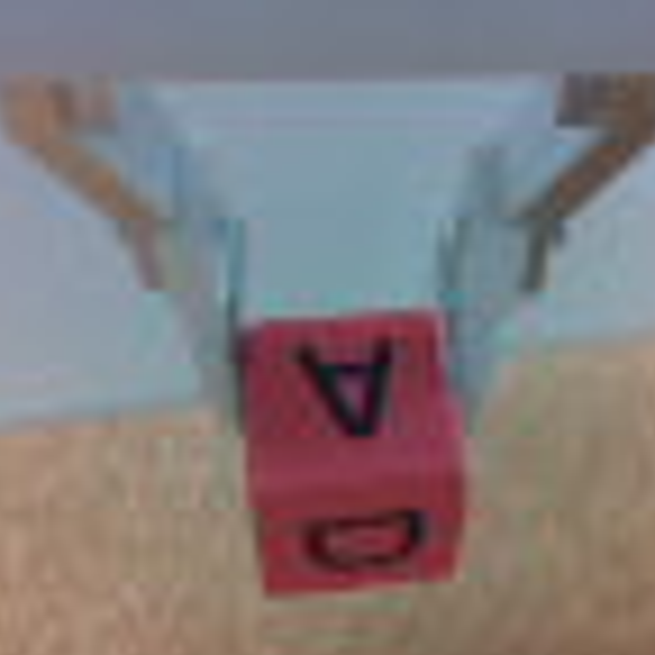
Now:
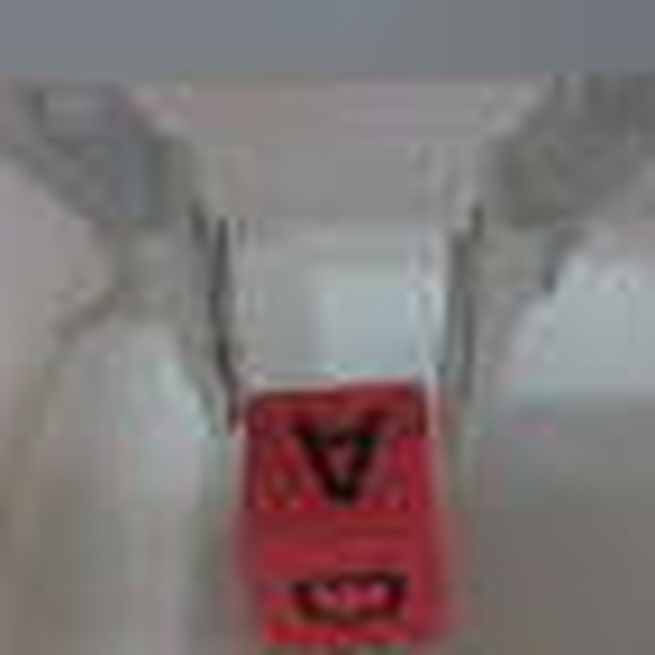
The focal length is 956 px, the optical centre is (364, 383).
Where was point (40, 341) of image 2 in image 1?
out of view
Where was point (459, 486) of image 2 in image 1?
out of view
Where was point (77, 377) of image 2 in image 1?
out of view
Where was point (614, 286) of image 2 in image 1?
out of view
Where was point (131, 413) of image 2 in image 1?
out of view
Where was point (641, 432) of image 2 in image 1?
out of view
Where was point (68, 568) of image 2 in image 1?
out of view
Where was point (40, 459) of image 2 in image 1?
out of view
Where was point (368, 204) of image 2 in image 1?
out of view
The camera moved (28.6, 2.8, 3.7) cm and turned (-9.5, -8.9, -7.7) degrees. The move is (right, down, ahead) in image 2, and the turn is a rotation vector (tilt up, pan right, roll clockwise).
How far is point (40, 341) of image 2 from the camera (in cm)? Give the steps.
Same point in image 1: out of view, so can't triangulate
Depth by eye ≈ 24.6 cm
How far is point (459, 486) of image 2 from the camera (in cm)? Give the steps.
Same point in image 1: out of view, so can't triangulate
Depth by eye ≈ 21.4 cm
